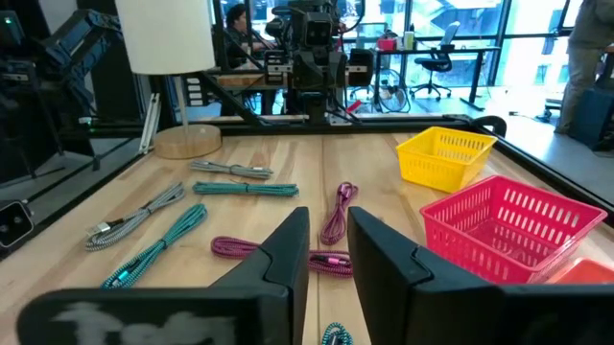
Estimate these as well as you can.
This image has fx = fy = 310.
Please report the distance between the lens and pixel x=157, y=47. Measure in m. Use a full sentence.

Pixel x=157, y=47 lies at roughly 0.533 meters from the camera.

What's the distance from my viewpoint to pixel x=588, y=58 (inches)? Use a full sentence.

The z-distance from the camera to pixel x=588, y=58 is 104.8 inches.

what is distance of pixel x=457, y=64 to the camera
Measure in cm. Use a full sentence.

Pixel x=457, y=64 lies at roughly 393.1 centimeters from the camera.

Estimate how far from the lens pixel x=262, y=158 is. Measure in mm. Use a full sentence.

Pixel x=262, y=158 has a depth from the camera of 614 millimeters.

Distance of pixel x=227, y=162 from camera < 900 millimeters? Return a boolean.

True

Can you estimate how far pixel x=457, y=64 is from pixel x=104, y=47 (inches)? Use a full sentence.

Measured point to point, pixel x=104, y=47 and pixel x=457, y=64 are 162.7 inches apart.

